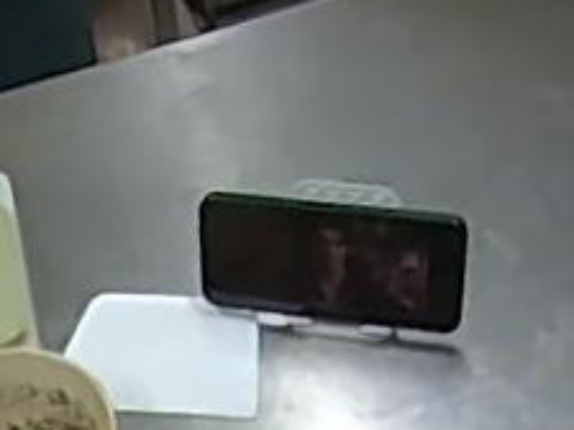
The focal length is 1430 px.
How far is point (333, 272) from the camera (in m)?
0.864
